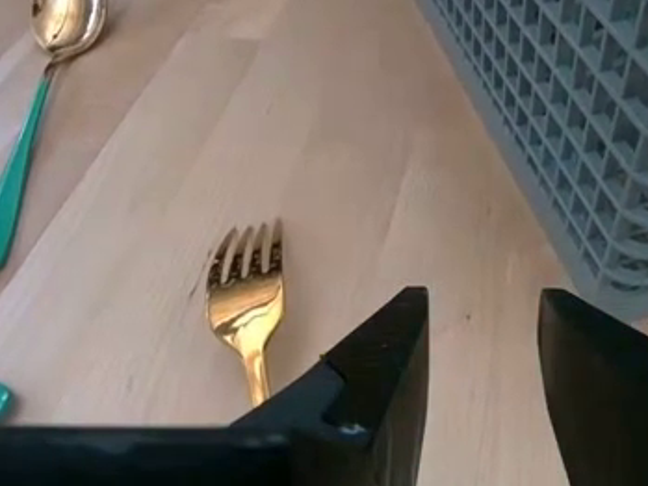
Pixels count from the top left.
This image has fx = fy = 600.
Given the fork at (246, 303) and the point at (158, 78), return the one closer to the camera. fork at (246, 303)
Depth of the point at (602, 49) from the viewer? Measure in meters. 0.136
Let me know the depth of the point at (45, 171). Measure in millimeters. 289
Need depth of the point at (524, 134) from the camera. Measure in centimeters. 21.1
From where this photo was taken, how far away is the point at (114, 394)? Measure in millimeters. 218
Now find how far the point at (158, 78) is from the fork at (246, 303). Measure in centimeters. 16.1
